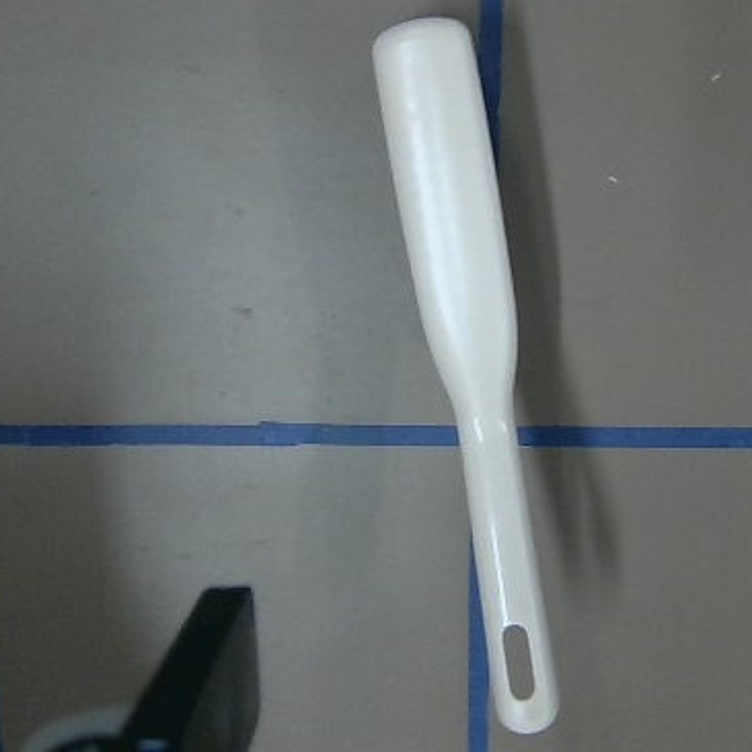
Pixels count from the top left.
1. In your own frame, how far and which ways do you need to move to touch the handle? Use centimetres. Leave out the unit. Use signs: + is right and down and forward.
[-2.6, -8.1, 20.6]
